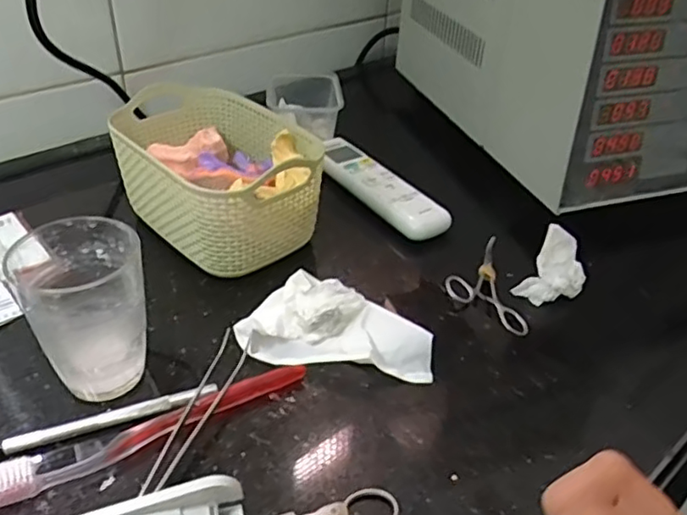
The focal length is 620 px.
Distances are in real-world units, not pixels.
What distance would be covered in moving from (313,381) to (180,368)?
0.085 m

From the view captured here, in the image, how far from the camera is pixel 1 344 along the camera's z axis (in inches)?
15.82

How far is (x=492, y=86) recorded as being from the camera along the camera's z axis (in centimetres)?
60.4

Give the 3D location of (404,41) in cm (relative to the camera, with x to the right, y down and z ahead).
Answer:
(7.5, -26.5, 75.3)

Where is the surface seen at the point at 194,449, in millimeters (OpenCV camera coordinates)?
(-83, 106, 342)

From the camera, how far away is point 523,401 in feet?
1.242

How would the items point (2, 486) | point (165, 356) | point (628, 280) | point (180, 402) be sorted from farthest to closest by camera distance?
point (628, 280) > point (165, 356) > point (180, 402) > point (2, 486)

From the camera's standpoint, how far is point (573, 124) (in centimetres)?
49.8

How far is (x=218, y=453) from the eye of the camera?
13.39 inches

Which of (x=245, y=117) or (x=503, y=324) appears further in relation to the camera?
(x=245, y=117)

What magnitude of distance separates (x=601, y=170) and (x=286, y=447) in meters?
0.375

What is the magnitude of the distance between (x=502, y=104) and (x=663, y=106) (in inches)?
5.45

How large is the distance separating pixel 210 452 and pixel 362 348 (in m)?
0.111

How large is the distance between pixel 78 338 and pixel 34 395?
2.59 inches

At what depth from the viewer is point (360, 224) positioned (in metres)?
0.569

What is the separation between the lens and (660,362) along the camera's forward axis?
0.668 metres

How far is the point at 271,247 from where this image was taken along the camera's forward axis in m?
0.460

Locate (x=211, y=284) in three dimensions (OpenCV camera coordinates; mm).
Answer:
(-99, 20, 460)

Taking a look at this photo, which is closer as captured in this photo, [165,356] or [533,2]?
[165,356]

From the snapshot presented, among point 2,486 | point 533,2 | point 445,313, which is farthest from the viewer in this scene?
point 533,2

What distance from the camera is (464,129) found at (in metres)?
0.659

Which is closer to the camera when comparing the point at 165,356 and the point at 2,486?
the point at 2,486

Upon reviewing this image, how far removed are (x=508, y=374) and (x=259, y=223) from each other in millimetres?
197
